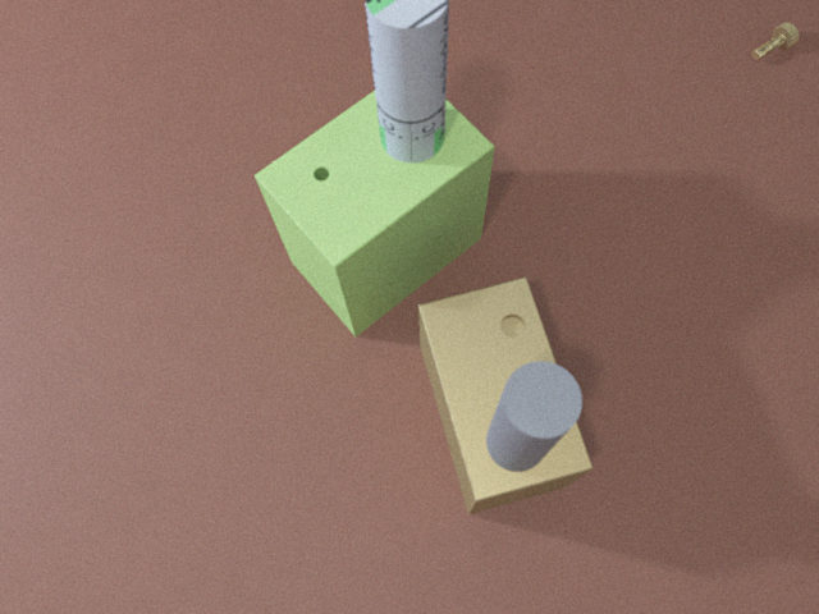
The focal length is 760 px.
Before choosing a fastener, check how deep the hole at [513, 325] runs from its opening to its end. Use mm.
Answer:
3 millimetres
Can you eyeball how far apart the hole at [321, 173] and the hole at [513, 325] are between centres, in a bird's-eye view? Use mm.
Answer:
84 millimetres
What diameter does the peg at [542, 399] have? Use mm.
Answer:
21 millimetres
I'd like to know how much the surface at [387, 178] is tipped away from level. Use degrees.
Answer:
0 deg
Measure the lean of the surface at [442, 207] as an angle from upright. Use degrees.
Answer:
0 deg
